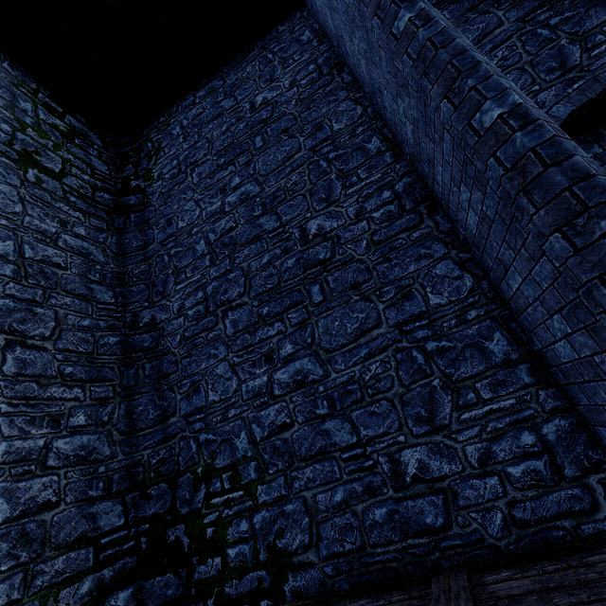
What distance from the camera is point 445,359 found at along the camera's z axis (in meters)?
3.54

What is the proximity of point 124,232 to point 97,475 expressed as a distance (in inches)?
183

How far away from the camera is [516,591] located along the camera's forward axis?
2.40 meters

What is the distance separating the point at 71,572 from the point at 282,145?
22.4 feet

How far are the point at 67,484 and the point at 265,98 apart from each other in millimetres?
7288

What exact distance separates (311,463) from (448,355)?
2.12 metres

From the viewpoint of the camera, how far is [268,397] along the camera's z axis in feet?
14.0

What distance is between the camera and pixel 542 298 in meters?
2.57

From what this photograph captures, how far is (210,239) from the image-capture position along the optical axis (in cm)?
566

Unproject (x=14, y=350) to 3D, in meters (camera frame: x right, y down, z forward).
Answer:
(-3.77, 0.63, 3.96)

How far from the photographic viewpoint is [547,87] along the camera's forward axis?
401 centimetres

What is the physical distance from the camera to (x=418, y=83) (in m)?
2.91

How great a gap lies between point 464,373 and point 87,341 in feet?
18.2

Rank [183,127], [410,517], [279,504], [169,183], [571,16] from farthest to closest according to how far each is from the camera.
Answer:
1. [183,127]
2. [169,183]
3. [571,16]
4. [279,504]
5. [410,517]

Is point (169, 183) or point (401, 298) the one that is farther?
point (169, 183)

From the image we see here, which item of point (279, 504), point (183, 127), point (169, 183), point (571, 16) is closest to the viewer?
point (279, 504)

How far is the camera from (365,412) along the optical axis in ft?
12.2

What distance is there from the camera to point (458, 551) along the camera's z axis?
118 inches

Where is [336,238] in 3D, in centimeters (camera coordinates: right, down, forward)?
(51, -98, 460)

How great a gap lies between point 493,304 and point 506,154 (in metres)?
1.85

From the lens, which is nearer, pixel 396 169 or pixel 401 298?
pixel 401 298

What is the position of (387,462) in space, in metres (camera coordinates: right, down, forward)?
(0.97, 1.83, 3.47)
